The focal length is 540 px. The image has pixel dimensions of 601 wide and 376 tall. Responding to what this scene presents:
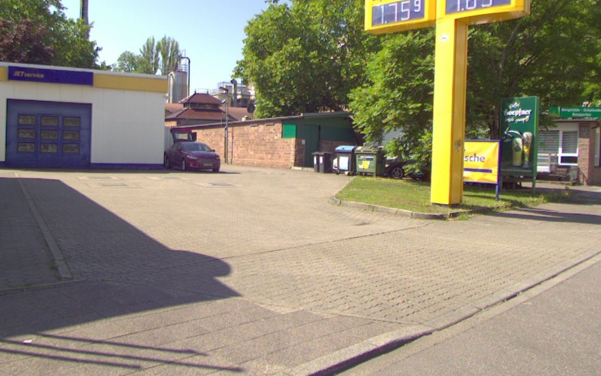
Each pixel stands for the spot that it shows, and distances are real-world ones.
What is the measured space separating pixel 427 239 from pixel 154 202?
6420 mm

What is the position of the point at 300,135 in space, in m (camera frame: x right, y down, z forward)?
(-0.03, -3.13, 33.77)

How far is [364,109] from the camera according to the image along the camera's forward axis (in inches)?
928

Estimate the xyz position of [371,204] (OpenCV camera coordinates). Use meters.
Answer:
(1.69, 0.38, 13.72)

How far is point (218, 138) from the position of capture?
142ft

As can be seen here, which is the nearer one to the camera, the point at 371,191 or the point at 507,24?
the point at 371,191

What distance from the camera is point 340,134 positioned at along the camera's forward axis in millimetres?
37755

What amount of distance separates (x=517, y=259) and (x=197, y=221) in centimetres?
532

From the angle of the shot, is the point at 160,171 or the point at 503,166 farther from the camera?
the point at 160,171

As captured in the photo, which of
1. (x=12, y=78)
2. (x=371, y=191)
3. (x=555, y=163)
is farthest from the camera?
(x=555, y=163)

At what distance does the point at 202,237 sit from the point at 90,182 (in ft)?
35.0

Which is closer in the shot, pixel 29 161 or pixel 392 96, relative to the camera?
pixel 392 96

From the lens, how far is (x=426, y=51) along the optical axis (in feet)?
74.2

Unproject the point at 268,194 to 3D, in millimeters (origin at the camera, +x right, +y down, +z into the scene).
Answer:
(-987, 177, 16223)

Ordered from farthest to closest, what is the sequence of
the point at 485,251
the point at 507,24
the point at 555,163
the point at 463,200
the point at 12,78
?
the point at 555,163 → the point at 507,24 → the point at 12,78 → the point at 463,200 → the point at 485,251

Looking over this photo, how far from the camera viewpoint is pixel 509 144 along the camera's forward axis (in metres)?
20.1

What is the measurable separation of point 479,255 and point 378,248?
151 cm

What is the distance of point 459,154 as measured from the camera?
1707cm

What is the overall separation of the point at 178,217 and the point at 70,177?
1024cm

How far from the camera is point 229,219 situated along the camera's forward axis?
1082 cm

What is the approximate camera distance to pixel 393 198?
15.1 metres

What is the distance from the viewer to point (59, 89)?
23.1 m

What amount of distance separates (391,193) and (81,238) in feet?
33.8
